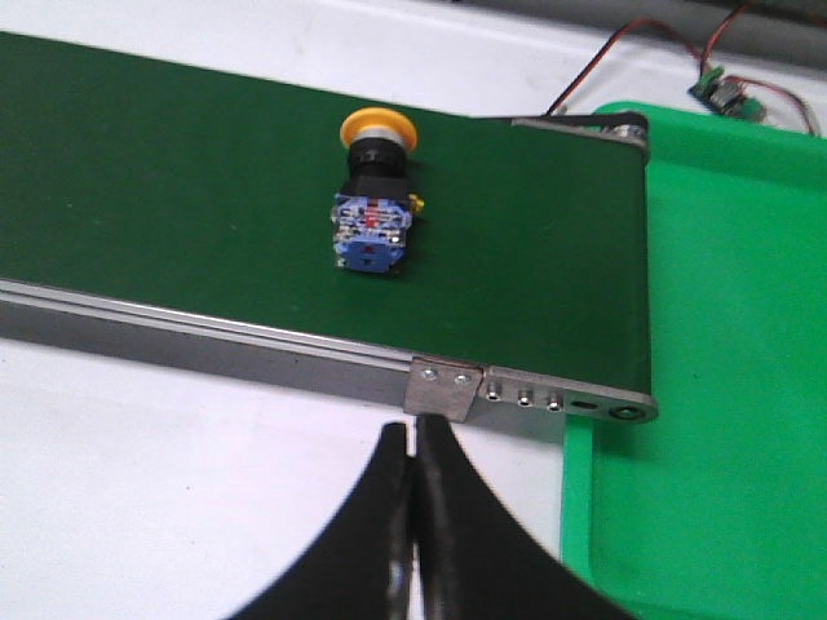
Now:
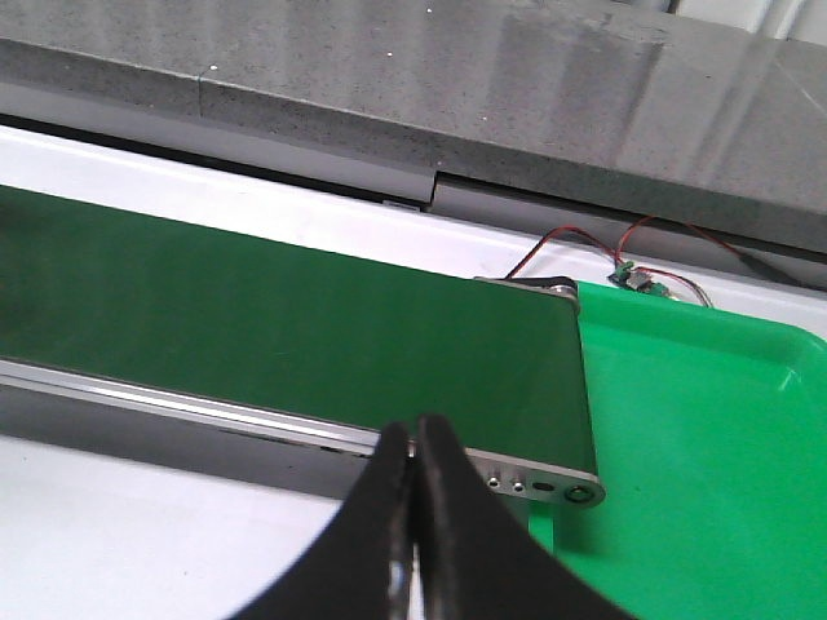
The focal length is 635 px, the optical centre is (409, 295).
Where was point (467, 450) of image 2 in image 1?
[494, 369]
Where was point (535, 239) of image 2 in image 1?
[601, 38]
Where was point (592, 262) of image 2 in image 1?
[671, 69]
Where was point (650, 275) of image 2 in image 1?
[743, 87]
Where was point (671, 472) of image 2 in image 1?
[738, 354]
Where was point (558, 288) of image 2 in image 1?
[624, 130]
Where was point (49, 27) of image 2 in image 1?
out of view
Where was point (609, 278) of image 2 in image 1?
[690, 92]
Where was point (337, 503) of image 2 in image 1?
[350, 401]
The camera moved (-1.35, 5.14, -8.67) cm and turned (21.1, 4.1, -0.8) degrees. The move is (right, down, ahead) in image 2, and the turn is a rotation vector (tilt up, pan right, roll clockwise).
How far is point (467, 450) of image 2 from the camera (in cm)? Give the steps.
In image 1: (494, 369)
Lens distortion: small
Corrected for the turn = (494, 369) rotated by (-21.1, -4.1, 0.8) degrees = (452, 629)
Disparity in y = 629 - 450 = 179 px
Pixels from centre = 629 - 295 = 334 px
Depth = (focal length * move down - pixels from centre * move ahead) / disparity = (635 * 5.14 - 334 * (-8.67)) / 179 = (3263.9 - (-2895.78)) / 179 = 6159.68 / 179 = 34.4 cm
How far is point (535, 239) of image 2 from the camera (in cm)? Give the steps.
In image 1: (601, 38)
Lens distortion: small
Corrected for the turn = (601, 38) rotated by (-21.1, -4.1, 0.8) degrees = (542, 289)
Disparity in y = 289 - 239 = 50 px
Pixels from centre = 289 - 295 = -6 px
Depth = (focal length * move down - pixels from centre * move ahead) / disparity = (635 * 5.14 - (-6) * (-8.67)) / 50 = (3263.9 - 52.02) / 50 = 3211.88 / 50 = 64.2 cm
